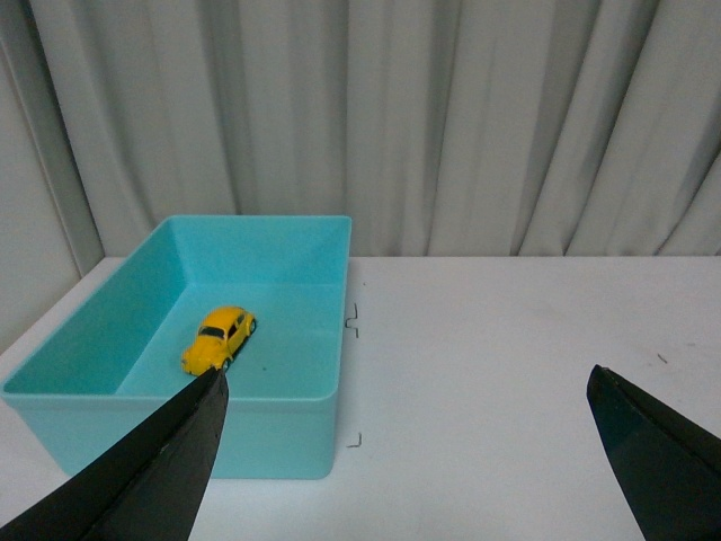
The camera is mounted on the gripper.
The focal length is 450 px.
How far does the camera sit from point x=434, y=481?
36.5 cm
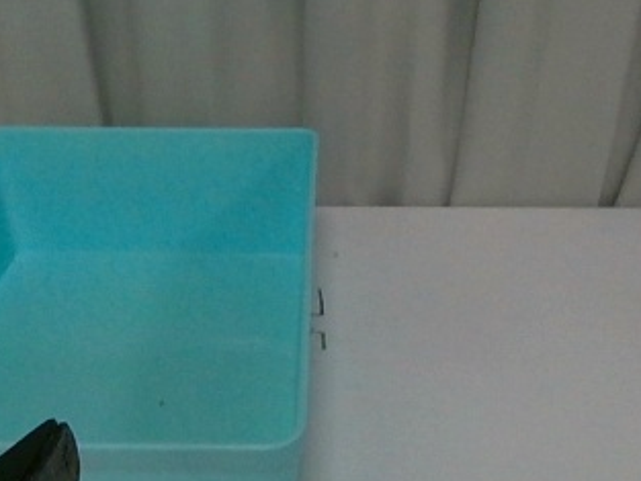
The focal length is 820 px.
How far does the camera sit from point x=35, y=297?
57.8 cm
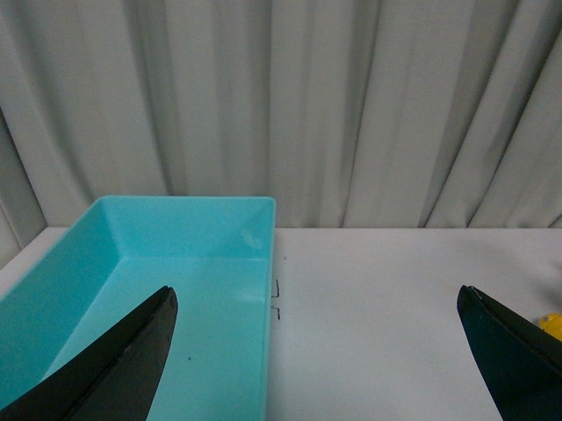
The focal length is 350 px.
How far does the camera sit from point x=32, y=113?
46.5 cm
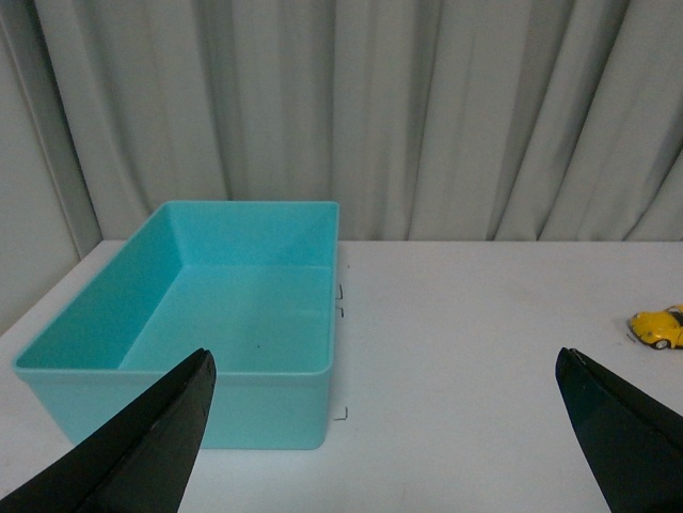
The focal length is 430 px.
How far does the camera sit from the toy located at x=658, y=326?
47.5 cm
